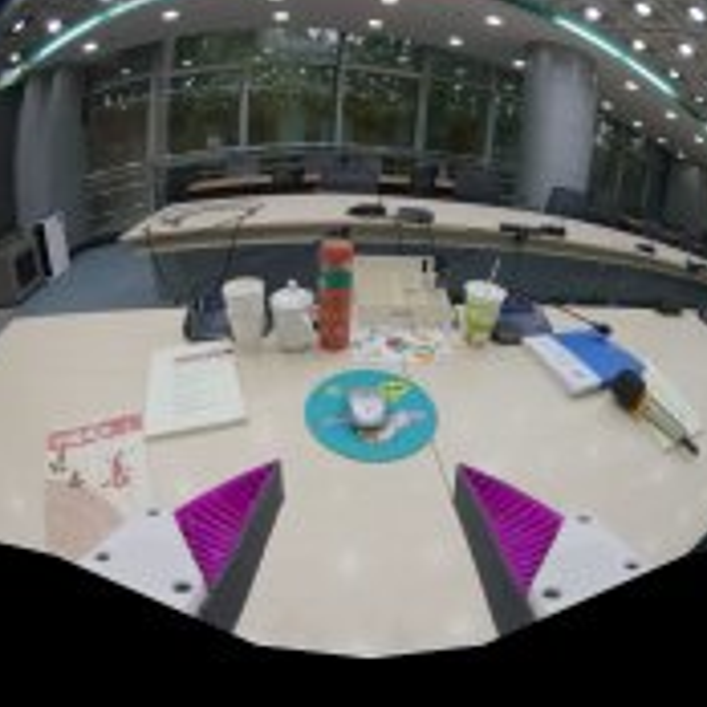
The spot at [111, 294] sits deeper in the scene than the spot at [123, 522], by 2248 millimeters.
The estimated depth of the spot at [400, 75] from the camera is 4061 millimeters.
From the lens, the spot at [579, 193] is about 3080 millimeters away.
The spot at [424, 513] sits 428 millimeters from the camera.
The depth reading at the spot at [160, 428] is 508 millimeters.
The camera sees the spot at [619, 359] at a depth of 699 millimeters.
